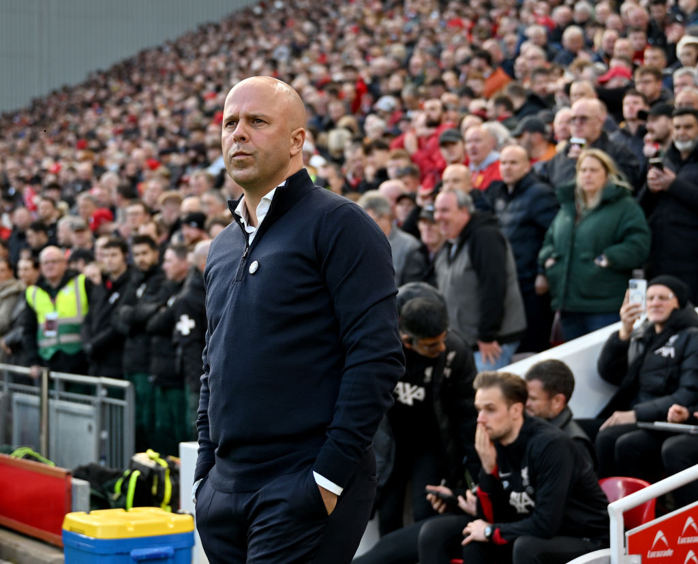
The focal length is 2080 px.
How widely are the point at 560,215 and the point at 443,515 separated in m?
4.30

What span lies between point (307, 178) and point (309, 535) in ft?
3.12

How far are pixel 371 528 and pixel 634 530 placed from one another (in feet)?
11.4

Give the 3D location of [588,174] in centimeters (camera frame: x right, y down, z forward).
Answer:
(152, -68, 1317)

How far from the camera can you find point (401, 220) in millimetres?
16281

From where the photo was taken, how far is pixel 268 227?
512 centimetres

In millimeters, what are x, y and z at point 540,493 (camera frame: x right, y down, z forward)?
(794, 879, 8625)

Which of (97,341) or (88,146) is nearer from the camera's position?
(97,341)

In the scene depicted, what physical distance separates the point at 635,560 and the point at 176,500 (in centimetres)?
426

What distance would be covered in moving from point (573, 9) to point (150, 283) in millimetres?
12044

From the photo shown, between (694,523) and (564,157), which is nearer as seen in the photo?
(694,523)

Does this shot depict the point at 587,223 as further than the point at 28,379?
No

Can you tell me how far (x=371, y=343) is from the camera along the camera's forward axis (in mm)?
4762

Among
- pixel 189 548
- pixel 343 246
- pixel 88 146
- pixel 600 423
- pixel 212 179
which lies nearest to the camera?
pixel 343 246

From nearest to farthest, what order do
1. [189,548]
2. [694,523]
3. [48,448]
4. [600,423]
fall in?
[694,523] → [189,548] → [600,423] → [48,448]

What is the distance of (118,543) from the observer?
917 centimetres

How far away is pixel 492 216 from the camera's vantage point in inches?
526

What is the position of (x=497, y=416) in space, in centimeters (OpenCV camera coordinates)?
(64, 58, 899)

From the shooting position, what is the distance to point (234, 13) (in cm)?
6500

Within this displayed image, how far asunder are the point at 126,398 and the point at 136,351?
2517 mm

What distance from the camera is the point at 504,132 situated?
58.2ft

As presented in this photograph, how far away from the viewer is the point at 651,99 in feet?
56.5

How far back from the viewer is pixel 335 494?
470 centimetres
